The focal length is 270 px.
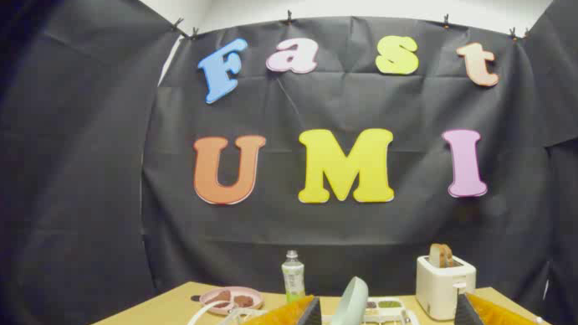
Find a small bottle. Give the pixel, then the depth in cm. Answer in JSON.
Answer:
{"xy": [293, 276], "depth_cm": 67.1}

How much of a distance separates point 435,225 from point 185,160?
107.1cm

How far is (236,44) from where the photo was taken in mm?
1222

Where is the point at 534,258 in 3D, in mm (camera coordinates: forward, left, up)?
(682, -958, -441)

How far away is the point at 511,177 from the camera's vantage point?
0.811m

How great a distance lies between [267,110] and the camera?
3.600ft

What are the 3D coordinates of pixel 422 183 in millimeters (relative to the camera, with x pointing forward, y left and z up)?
(899, -487, -82)

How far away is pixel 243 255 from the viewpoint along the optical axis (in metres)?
0.981

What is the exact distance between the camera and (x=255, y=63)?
46.09 inches

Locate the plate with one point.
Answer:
(345, 322)

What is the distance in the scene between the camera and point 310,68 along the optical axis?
3.602 feet

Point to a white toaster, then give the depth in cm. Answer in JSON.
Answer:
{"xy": [444, 286], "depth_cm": 50.3}

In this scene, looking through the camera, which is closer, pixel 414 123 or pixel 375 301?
pixel 375 301

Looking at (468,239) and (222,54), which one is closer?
(468,239)

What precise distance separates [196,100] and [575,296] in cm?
183.5

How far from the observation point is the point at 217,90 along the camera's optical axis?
46.40 inches

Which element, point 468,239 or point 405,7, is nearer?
point 468,239

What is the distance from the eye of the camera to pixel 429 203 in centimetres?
87.4

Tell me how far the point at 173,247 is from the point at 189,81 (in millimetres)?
861

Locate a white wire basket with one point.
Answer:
(212, 317)

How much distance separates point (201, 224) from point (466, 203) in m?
1.061
